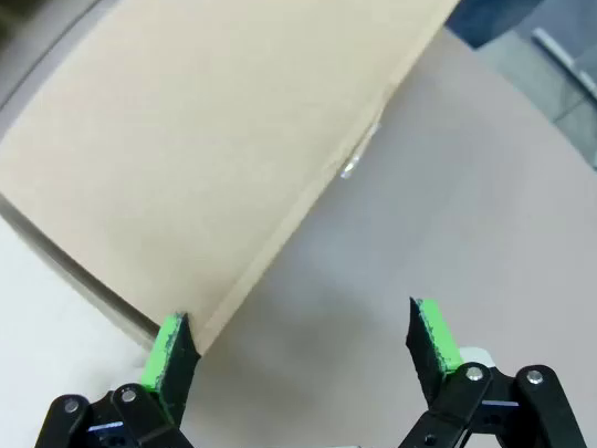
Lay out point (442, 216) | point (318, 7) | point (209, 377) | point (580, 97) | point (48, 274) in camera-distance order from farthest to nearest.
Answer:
1. point (580, 97)
2. point (442, 216)
3. point (209, 377)
4. point (318, 7)
5. point (48, 274)

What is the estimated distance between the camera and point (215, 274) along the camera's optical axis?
0.483ft

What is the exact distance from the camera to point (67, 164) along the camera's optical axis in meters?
0.14

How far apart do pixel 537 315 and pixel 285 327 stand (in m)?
0.20

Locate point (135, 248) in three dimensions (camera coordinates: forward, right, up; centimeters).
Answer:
(14.3, -6.1, -0.9)

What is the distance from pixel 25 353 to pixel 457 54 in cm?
35.1

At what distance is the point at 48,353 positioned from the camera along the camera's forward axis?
0.13m

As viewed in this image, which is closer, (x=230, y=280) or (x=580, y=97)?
(x=230, y=280)

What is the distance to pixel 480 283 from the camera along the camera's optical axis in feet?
0.90

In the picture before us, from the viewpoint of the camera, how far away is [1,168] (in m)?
0.14

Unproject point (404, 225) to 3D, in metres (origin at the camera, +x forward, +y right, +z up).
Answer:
(0.271, 0.073, -0.001)

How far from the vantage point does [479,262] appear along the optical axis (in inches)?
10.90

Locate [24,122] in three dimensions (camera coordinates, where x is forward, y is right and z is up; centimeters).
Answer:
(13.9, -11.6, 4.3)

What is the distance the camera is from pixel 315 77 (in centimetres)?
15.9

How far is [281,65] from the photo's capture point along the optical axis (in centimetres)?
15.7

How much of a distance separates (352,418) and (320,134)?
0.19 m

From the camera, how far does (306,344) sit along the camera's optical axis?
0.25 metres

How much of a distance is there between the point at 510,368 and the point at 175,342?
0.27 metres

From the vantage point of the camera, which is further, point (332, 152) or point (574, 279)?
point (574, 279)

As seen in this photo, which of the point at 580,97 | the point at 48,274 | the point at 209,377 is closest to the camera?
the point at 48,274

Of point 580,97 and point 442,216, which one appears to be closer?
point 442,216

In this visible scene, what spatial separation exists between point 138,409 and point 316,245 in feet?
0.60

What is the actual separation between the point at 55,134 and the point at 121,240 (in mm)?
54
